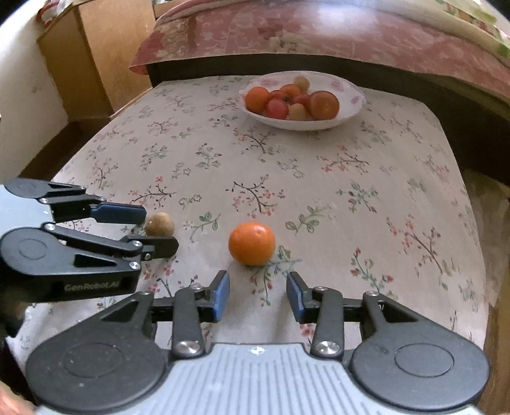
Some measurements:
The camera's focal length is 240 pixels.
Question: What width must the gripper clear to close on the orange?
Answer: approximately 0.03 meters

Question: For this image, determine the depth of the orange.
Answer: approximately 0.16 meters

